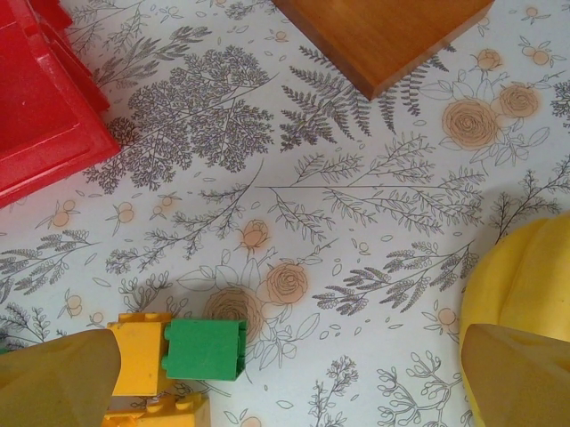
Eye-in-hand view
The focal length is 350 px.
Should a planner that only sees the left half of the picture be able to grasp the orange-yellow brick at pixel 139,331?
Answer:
yes
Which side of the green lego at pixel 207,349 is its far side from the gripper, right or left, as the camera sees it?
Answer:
left
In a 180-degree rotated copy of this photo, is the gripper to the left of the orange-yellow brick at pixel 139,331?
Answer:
yes
